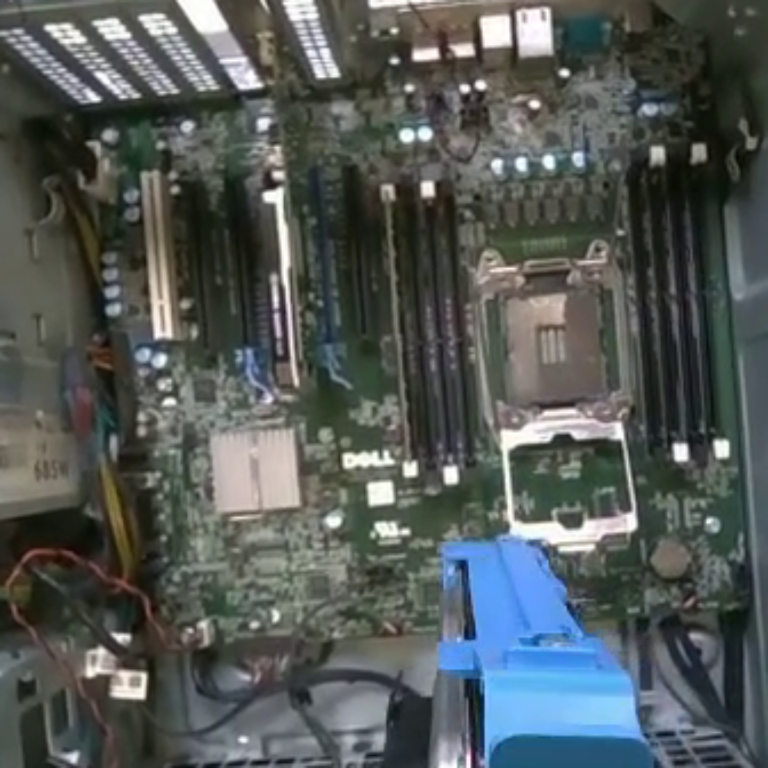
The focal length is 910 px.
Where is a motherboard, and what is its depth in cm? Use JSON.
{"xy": [417, 302], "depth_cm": 46.7}
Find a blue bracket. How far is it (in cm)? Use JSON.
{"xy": [563, 723], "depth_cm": 10.3}
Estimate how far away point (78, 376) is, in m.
0.431
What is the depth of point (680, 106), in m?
0.460
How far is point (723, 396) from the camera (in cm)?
46.3
